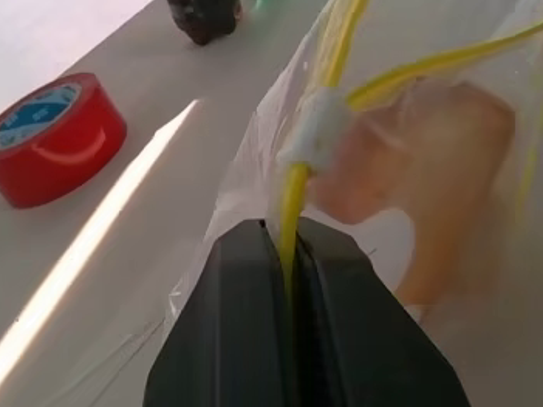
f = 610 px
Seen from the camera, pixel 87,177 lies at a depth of 44.0 centimetres.
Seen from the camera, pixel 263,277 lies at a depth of 7.6 centimetres.
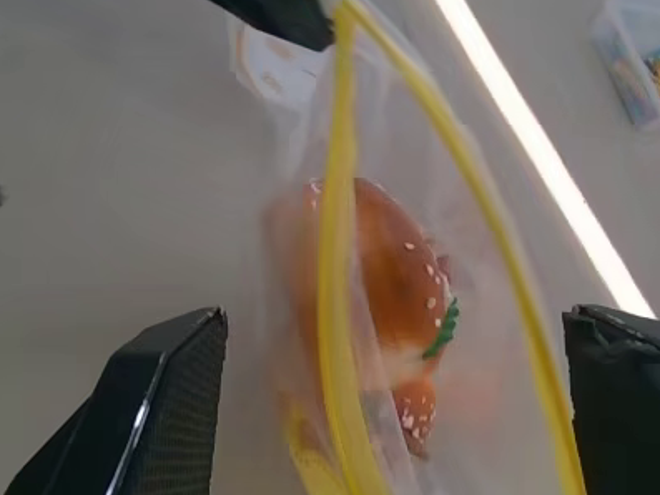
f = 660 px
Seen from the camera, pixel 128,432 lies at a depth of 6.5 centimetres.
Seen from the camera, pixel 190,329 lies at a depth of 8.6 centimetres.
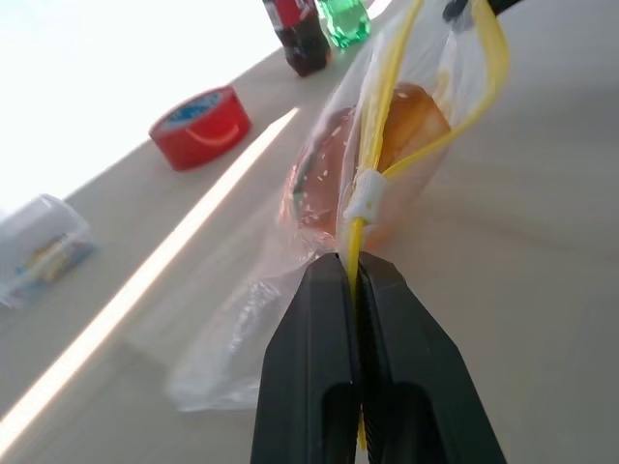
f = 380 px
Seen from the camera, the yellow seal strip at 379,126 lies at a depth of 10.4 centimetres.
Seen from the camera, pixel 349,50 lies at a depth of 54.1 centimetres.
